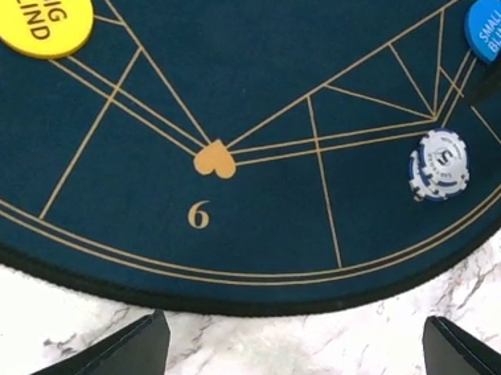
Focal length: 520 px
How far do I need to slide sideways to line up with the blue disc near (491, 20), in mm?
=> Just about 135 millimeters to the right.
right of the claw: the yellow disc near (38, 7)?
=> nope
How far does the hand need to go straight ahead to be even with the blue disc near (491, 20), in mm?
=> Something like 301 millimeters.
After going 300 millimeters forward, am I still short of the yellow disc near (38, 7)?
=> nope
